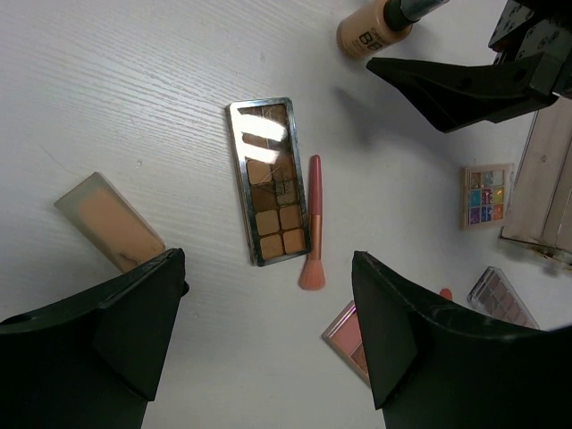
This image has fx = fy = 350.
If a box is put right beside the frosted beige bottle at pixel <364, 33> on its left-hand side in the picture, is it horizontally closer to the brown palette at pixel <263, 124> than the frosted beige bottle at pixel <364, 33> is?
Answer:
yes
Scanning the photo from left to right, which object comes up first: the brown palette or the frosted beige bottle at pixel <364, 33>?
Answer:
the brown palette
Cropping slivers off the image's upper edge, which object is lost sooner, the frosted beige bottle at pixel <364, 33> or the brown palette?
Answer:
the frosted beige bottle
